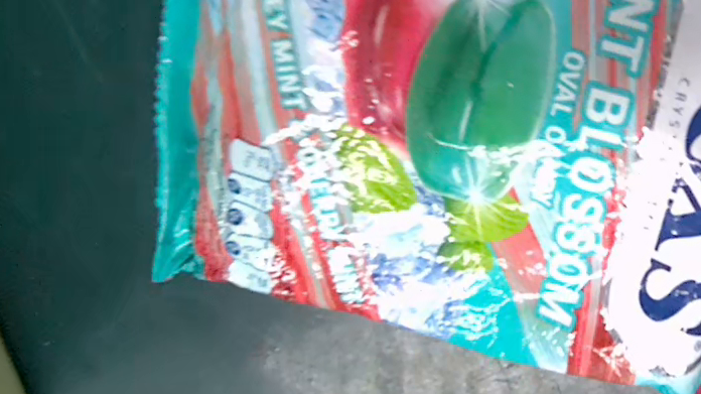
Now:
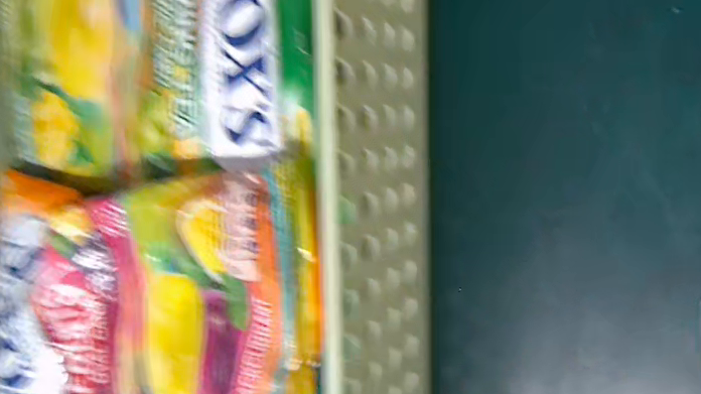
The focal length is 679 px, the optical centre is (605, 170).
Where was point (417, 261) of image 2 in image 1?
out of view
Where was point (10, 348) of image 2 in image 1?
out of view
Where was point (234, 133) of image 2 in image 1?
out of view
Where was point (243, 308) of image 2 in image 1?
out of view
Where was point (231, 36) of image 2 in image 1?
out of view
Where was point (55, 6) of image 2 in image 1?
out of view
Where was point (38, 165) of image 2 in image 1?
out of view
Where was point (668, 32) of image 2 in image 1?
out of view
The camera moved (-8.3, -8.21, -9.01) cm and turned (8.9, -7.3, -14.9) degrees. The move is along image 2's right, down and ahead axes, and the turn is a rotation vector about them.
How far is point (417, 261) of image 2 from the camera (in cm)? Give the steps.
In image 1: out of view, so can't triangulate
Depth ≈ 29.2 cm
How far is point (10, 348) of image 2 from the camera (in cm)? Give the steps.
In image 1: out of view, so can't triangulate
Depth ≈ 28.3 cm
